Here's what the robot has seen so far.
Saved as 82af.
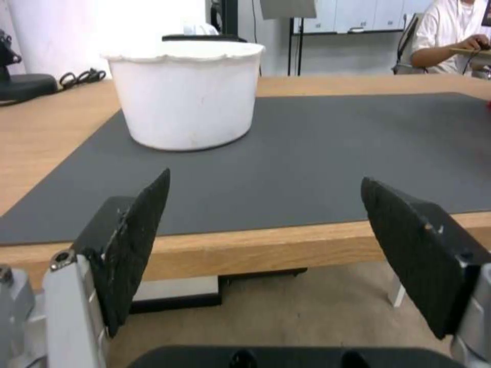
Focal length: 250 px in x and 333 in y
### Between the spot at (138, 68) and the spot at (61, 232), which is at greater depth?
the spot at (138, 68)

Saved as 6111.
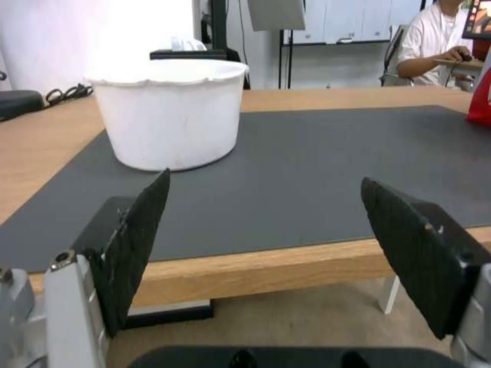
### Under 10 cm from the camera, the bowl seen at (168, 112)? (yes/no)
no

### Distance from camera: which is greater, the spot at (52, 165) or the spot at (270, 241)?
the spot at (52, 165)

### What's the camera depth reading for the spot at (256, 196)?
approx. 29.9 cm

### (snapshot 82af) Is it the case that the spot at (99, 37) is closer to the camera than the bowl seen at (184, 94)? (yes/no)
no

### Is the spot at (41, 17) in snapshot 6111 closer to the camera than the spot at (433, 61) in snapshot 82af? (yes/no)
yes

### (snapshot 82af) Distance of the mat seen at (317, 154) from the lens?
approx. 34.1 cm

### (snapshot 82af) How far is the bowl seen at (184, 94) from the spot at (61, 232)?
approx. 16.6 cm

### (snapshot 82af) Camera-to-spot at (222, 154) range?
approx. 33.8 cm

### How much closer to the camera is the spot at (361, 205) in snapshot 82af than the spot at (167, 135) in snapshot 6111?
6.2 cm

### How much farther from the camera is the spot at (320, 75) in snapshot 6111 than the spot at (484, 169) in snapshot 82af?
276.9 cm

